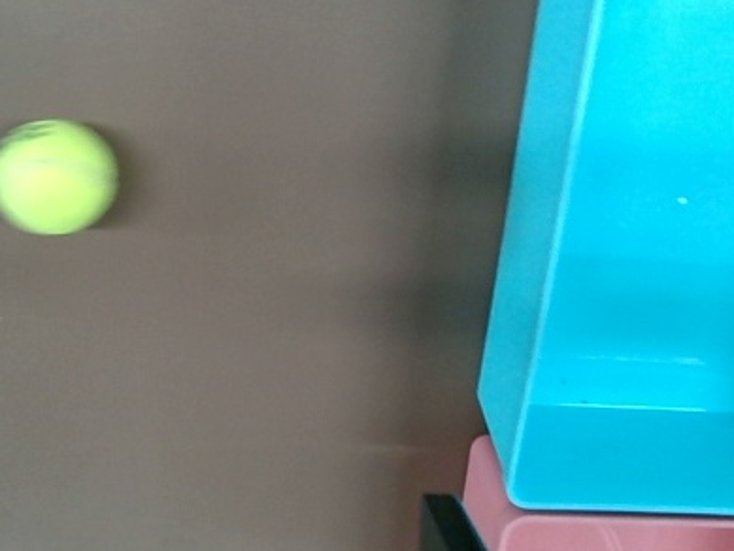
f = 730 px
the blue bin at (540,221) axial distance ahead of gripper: 231 mm
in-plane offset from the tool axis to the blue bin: right 162 mm, then up 45 mm
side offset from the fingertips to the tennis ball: left 105 mm
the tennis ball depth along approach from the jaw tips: 254 mm
